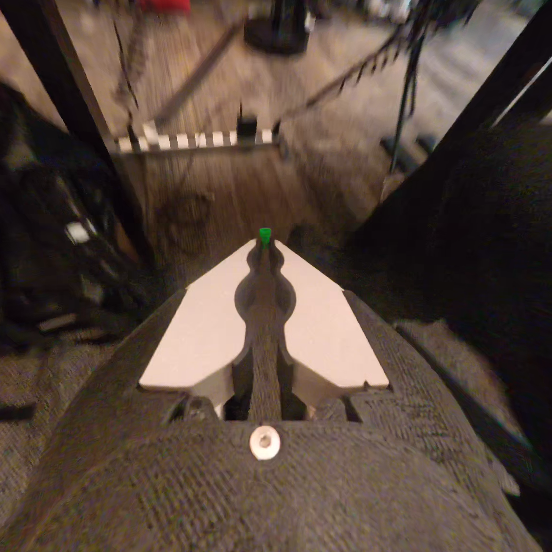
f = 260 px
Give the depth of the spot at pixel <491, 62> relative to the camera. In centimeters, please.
Around 177.9 cm.
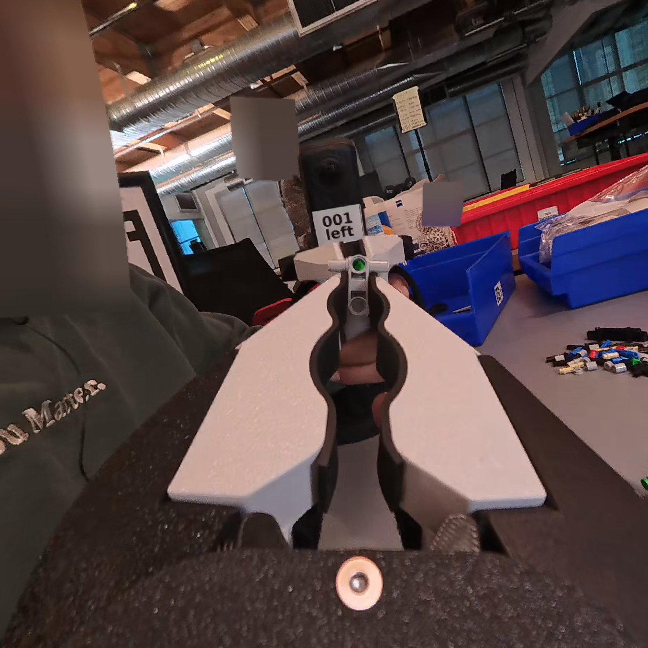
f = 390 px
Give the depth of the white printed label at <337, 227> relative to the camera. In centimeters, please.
Around 31.1 cm.
